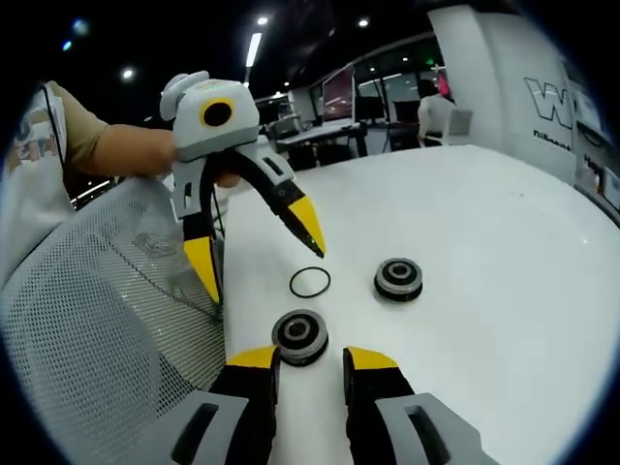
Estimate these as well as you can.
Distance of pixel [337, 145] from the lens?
Around 83.2 inches
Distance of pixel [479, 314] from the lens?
Around 4.9 inches
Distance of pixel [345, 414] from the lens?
Around 3.8 inches
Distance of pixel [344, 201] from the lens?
Around 13.8 inches
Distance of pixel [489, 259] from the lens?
Around 6.6 inches
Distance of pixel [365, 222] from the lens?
Around 11.0 inches
